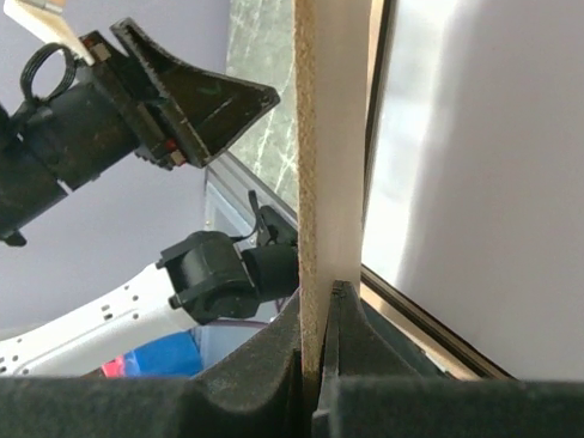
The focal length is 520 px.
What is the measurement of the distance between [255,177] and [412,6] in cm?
34.4

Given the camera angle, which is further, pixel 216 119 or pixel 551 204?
pixel 216 119

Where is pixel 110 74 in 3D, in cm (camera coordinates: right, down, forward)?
(-11.2, -9.0, 33.8)

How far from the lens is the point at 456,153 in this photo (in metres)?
0.381

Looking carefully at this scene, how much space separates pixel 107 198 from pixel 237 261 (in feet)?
1.133

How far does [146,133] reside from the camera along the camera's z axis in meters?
0.356

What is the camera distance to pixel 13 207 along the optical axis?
345 mm

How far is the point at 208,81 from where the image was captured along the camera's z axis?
1.177 ft

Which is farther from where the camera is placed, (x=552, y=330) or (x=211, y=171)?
(x=211, y=171)

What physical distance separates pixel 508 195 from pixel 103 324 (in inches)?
15.13

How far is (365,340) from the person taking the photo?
0.094 m

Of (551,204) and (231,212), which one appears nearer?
(551,204)

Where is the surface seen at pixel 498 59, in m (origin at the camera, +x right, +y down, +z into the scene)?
(0.140, -0.108, 0.339)

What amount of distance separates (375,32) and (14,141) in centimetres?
28.3

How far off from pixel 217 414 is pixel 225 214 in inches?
29.51

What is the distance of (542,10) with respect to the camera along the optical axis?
0.305m

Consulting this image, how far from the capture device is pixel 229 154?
76.1 cm

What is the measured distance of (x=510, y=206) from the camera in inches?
13.50

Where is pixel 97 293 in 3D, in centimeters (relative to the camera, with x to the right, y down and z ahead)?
(-30.4, 11.8, 85.3)

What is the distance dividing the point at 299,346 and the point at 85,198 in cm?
75.2

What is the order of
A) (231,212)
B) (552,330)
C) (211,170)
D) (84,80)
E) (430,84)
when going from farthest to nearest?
(211,170) > (231,212) > (430,84) > (84,80) > (552,330)

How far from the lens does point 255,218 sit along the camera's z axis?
64.0cm

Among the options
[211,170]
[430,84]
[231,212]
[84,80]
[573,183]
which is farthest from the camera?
[211,170]
